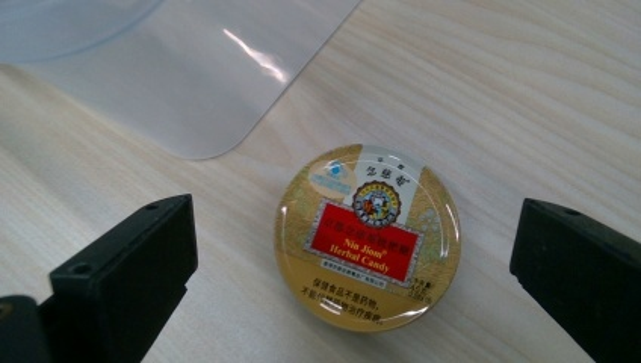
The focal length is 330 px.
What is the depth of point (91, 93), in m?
0.16
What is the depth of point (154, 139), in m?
0.16
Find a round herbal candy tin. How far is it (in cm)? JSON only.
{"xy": [368, 241], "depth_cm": 12.2}
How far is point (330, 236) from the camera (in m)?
0.12
